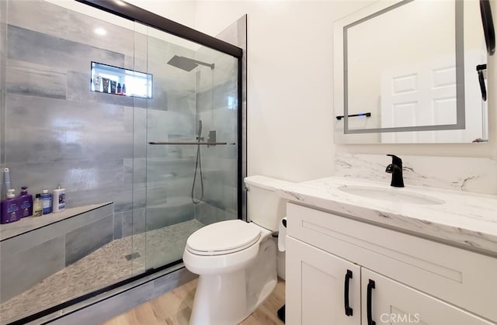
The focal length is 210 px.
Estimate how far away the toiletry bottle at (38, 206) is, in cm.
156.6
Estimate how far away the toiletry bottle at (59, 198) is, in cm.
166.0
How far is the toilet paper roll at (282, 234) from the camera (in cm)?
111.3
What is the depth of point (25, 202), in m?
1.52
